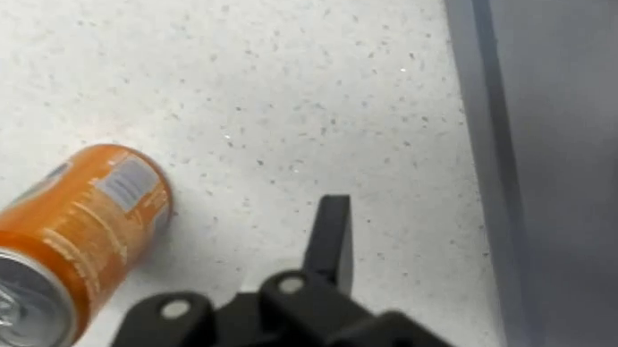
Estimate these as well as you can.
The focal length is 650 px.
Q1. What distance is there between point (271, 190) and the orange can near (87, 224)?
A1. The Euclidean distance from point (271, 190) to the orange can near (87, 224) measures 9.4 cm.

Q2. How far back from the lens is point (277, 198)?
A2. The picture puts point (277, 198) at a depth of 34.6 cm.

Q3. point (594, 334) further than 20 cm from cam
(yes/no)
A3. yes

